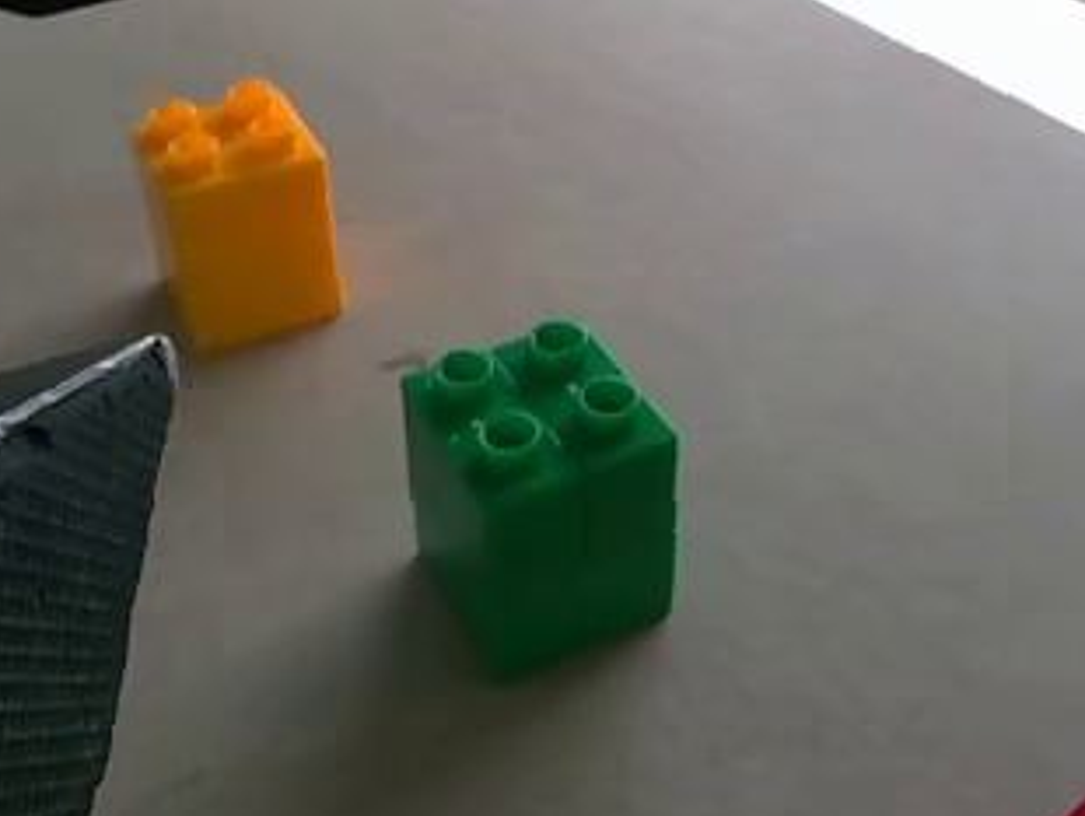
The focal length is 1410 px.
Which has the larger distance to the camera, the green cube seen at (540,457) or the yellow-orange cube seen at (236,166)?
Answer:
yellow-orange cube
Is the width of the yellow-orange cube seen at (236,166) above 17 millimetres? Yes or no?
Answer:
Yes
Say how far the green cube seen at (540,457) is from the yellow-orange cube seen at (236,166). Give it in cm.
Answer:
9.5
